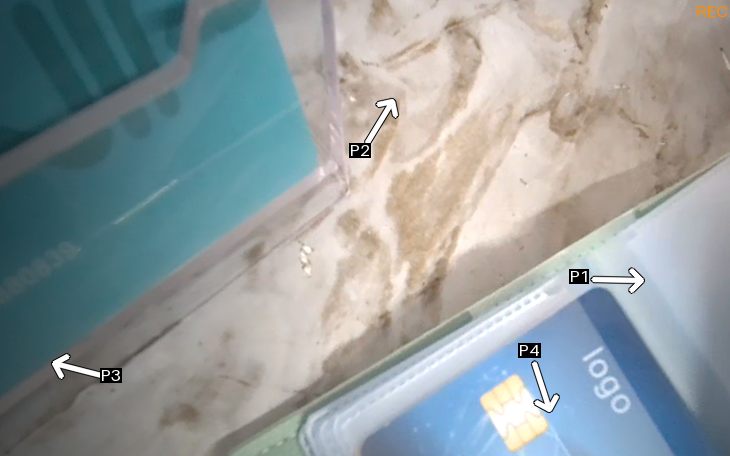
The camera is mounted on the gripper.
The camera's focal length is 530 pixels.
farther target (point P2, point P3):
point P2
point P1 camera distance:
10.7cm
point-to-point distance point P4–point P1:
3.5cm
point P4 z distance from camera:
9.0cm
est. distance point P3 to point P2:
8.9cm
